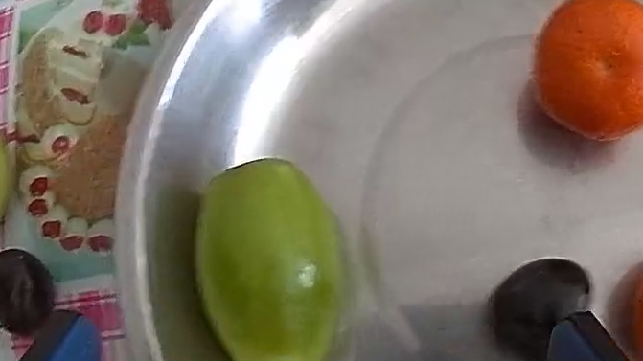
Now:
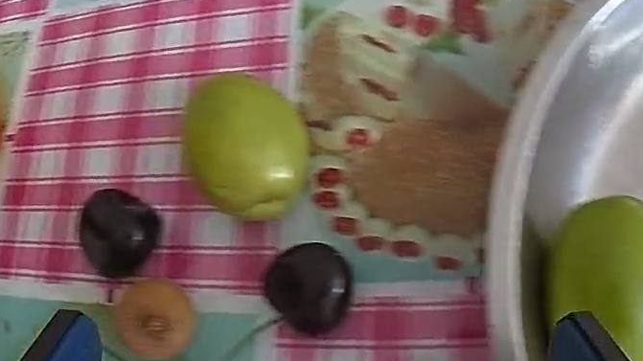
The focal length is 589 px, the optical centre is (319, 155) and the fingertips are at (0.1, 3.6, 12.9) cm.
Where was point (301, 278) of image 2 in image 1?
[10, 284]
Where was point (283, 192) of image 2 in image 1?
out of view
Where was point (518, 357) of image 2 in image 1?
[152, 344]
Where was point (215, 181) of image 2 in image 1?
out of view
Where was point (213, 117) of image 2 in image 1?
out of view
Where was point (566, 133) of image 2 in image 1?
[216, 104]
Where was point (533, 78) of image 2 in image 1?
[162, 55]
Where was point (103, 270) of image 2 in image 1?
out of view
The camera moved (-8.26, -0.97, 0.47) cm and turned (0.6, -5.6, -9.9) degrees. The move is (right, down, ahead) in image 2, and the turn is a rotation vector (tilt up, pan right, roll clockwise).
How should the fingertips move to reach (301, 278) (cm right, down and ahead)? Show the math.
In image 1: (10, 284)
Lens distortion: too large to triangulate
Depth ≈ 16.2 cm
Right of the camera = (x − centre x) × depth ÷ focal length = (301 − 319) × 16.2 ÷ 589 = -0.5 cm
Down from the camera = (y − centre y) × depth ÷ focal length = (278 − 155) × 16.2 ÷ 589 = 3.4 cm
From the fingertips = (right, down, depth) − fingertips = (-0.5, 3.4, 16.2) − (0.1, 3.6, 12.9) = (-0.6, -0.2, 3.3) cm
Is that point where the fingertips would close? no
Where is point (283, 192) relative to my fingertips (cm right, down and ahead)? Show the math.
In image 1: out of view, so can't triangulate
Depth ≈ 16.9 cm
Right of the camera = (x − centre x) × depth ÷ focal length = (283 − 319) × 16.9 ÷ 589 = -1.0 cm
Down from the camera = (y − centre y) × depth ÷ focal length = (192 − 155) × 16.9 ÷ 589 = 1.1 cm
From the fingertips = (right, down, depth) − fingertips = (-1.0, 1.1, 16.9) − (0.1, 3.6, 12.9) = (-1.1, -2.5, 4.0) cm
Is that point where the fingertips would close? no
